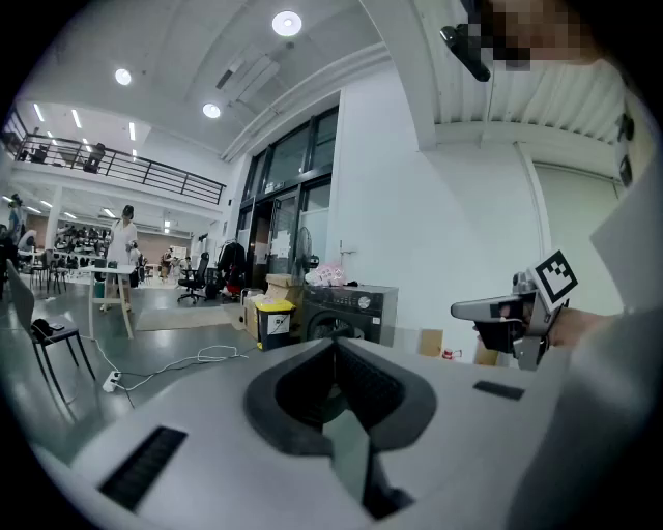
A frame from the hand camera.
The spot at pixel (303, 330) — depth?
1.11 m
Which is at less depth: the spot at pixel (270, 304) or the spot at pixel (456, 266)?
the spot at pixel (456, 266)
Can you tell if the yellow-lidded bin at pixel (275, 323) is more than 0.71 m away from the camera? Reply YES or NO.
YES
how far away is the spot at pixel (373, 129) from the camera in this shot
1.77 m
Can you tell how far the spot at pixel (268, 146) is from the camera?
3.94 m
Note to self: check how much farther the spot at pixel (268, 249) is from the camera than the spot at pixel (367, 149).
1.45 m
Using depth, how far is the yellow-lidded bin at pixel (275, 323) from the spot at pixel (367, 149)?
2.42 m
